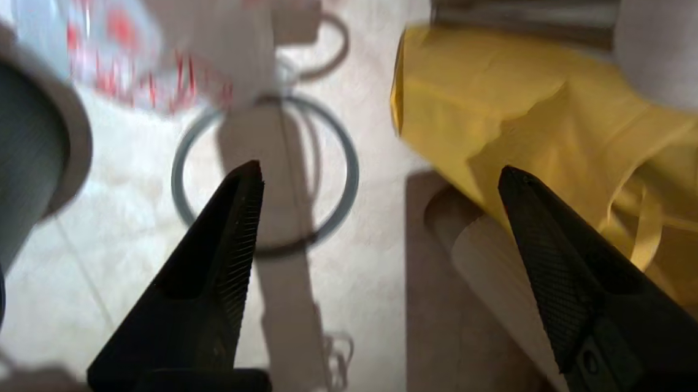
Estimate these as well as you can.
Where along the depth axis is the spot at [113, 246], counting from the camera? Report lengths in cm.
Its depth is about 53.9 centimetres.
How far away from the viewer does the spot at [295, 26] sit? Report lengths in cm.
It's roughly 46.5 centimetres from the lens.
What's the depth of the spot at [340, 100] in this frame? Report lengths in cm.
I'd estimate 52.7 centimetres.
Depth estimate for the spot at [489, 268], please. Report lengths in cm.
That's 51.7 centimetres.
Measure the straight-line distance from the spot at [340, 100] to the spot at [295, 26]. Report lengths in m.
0.110 metres or so.
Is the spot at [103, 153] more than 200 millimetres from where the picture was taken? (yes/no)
Yes
